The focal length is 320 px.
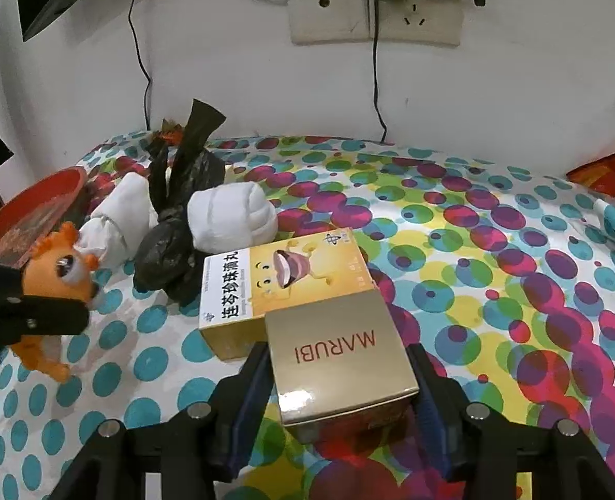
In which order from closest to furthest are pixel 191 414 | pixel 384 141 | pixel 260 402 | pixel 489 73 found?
pixel 191 414 → pixel 260 402 → pixel 489 73 → pixel 384 141

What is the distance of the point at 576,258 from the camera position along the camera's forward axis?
6.57 inches

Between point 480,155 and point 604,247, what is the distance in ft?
0.519

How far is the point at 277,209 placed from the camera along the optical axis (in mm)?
256

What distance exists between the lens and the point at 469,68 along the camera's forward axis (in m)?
0.232

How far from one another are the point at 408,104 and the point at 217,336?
0.274 meters

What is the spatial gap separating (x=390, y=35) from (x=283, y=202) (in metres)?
0.188

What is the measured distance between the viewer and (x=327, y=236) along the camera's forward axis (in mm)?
173

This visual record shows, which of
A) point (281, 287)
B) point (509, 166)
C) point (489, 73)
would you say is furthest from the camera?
point (509, 166)

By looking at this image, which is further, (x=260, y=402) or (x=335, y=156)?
(x=335, y=156)

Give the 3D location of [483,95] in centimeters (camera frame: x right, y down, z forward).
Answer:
(16.2, -15.0, 24.2)

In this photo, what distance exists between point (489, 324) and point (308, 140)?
277mm

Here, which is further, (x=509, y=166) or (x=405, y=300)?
(x=509, y=166)

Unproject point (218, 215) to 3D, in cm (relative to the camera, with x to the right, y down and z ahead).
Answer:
(-5.0, -1.9, 17.1)

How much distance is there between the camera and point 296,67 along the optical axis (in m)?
0.307

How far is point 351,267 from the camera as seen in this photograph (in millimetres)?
154

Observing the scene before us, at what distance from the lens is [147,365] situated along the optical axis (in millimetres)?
160

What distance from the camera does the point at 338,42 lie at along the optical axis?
26.9 centimetres

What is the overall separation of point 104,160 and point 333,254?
0.419 metres

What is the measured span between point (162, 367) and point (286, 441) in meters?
0.083

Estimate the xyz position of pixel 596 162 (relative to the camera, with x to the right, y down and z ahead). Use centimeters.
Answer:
(28.4, -9.3, 21.0)

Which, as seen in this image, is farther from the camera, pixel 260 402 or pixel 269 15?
pixel 269 15

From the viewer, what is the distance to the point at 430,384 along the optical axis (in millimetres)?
84
